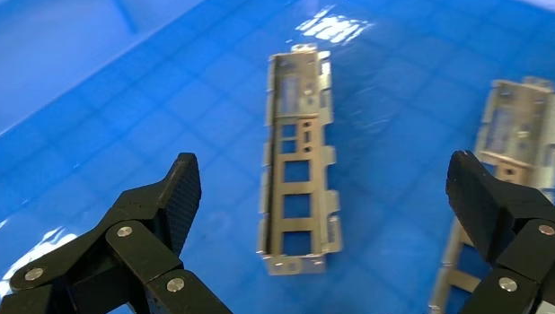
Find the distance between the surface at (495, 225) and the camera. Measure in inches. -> 4.5
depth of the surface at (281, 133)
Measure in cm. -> 22.4
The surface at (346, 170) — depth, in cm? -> 20.9
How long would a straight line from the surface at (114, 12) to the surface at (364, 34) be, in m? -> 0.175
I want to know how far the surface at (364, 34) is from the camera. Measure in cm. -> 26.7
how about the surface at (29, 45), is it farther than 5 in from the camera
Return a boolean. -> true
